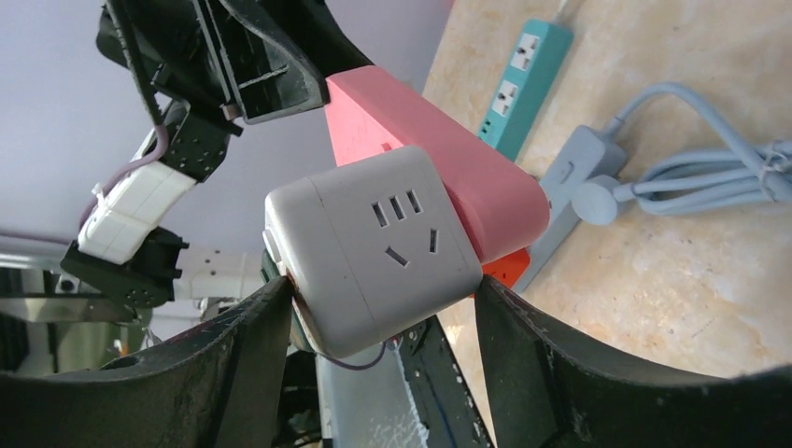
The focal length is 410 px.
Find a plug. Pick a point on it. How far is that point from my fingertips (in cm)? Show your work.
Where the fingertips would meet: pixel (385, 282), depth ~ 14.9 cm
Plug: pixel (370, 246), depth ~ 12.4 cm
Forward = object depth - fingertip depth = 12.4 - 14.9 = -2.5 cm
Right of the fingertips ~ -0.4 cm
Down from the fingertips ~ -1.4 cm
Total distance = sqrt(forward**2 + right**2 + down**2) = sqrt((-2.5)**2 + (-0.4)**2 + (-1.4)**2) = 2.9 cm
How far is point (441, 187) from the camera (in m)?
0.13
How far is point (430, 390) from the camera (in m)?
0.54
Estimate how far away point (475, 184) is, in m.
0.14
